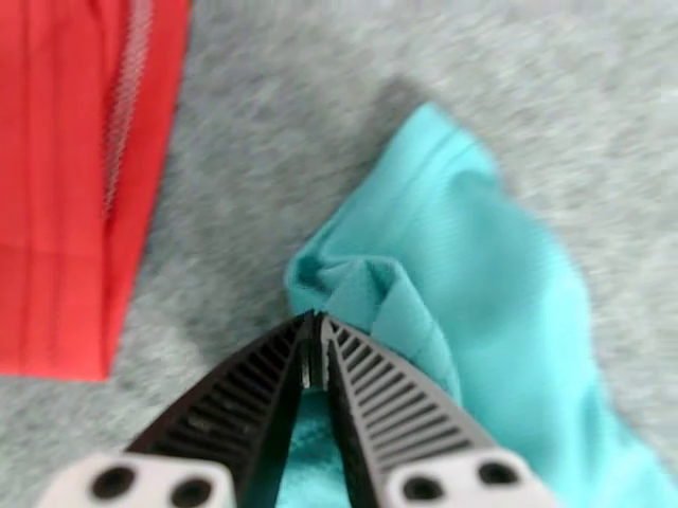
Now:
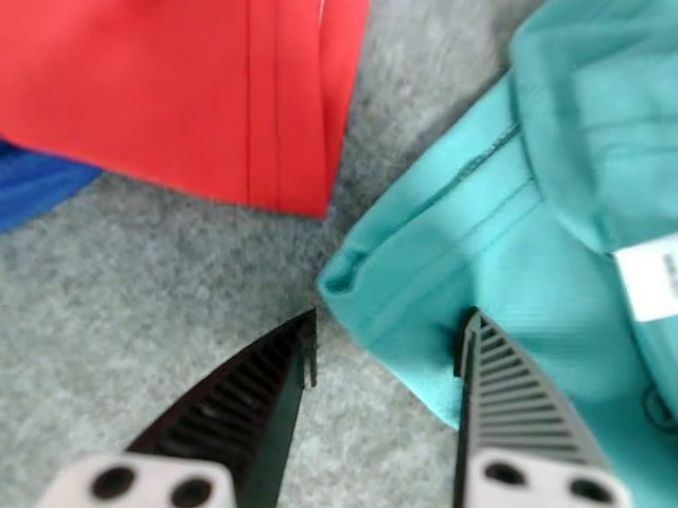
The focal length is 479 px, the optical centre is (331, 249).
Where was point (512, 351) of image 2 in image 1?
on the gripper
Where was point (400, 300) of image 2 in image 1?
hidden
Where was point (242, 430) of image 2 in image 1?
on the gripper
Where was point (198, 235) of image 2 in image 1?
out of view
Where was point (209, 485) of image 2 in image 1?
on the gripper
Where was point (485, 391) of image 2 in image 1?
on the gripper
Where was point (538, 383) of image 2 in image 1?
on the gripper
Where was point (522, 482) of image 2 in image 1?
on the gripper
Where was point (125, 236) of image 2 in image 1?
out of view
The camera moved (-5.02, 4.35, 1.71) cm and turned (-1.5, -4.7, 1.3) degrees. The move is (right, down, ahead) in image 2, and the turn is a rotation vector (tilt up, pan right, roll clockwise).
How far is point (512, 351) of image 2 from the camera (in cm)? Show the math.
In image 1: it moves with the camera, so can't triangulate
Depth by eye ≈ 10.9 cm
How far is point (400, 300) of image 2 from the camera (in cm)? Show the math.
In image 1: hidden, so can't triangulate
Depth by eye ≈ 12.7 cm
